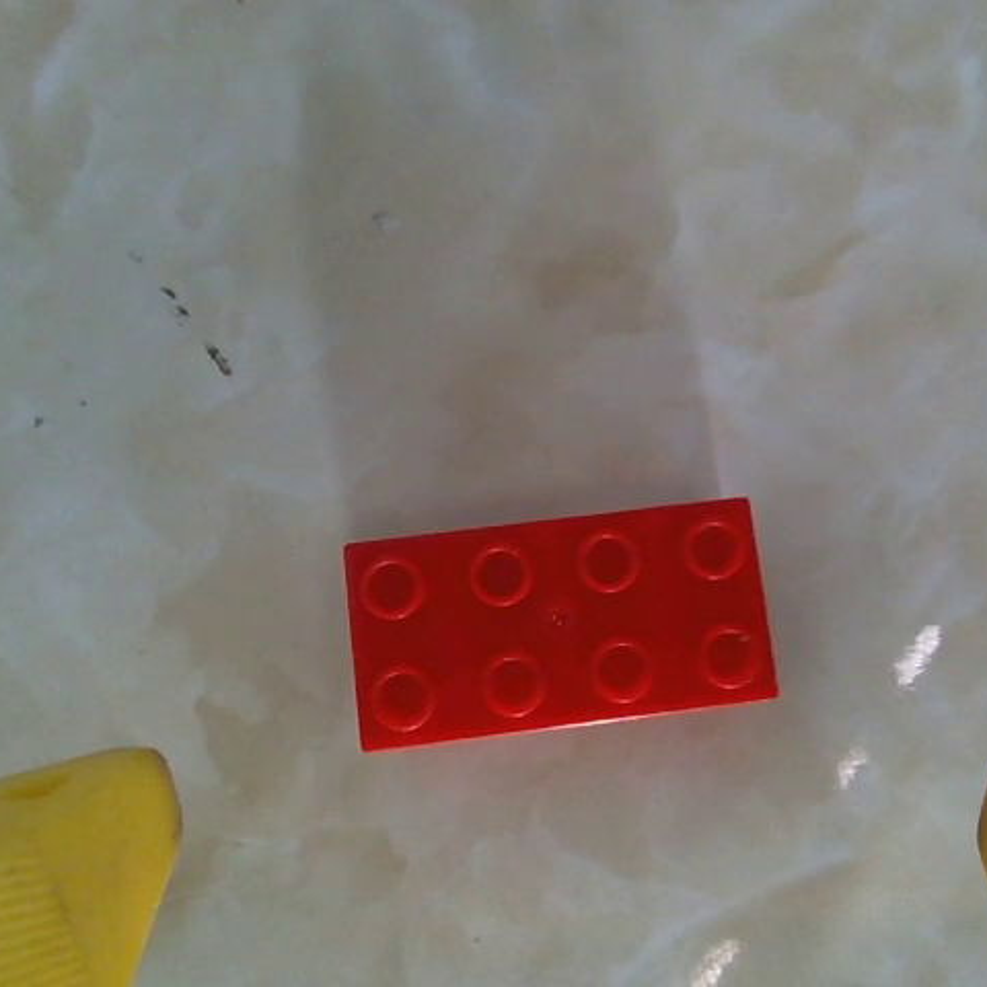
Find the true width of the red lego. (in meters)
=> 0.030 metres
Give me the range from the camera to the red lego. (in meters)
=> 0.121 metres
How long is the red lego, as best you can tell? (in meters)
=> 0.062 metres
